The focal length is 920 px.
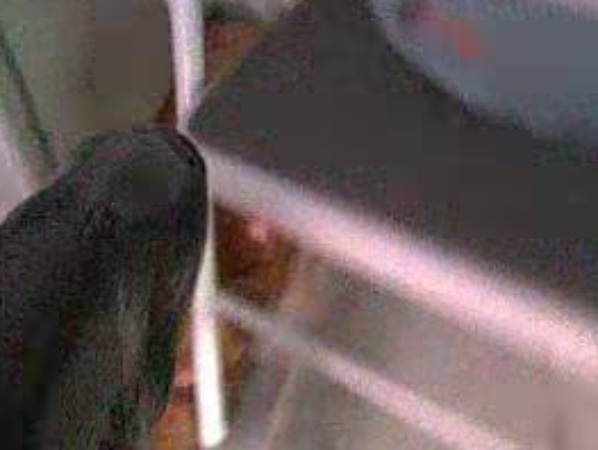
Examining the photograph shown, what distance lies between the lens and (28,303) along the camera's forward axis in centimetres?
7.1

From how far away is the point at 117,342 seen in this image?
77 millimetres

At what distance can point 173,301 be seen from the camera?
0.296ft

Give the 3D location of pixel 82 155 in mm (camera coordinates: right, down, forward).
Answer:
(-21, -7, 92)

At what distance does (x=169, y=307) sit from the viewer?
0.291ft

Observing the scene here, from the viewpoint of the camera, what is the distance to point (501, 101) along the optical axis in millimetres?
548

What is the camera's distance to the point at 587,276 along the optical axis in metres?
0.49

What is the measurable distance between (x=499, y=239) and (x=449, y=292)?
0.04 m

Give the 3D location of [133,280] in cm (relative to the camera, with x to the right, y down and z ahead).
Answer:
(-1.4, 0.4, 7.9)

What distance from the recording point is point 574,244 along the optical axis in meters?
0.51

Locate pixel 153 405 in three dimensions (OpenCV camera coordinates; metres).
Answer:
(-0.013, 0.016, 0.087)

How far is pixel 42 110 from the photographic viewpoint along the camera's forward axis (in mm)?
635

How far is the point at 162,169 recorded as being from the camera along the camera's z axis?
9.0 centimetres

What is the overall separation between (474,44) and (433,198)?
9.4 cm
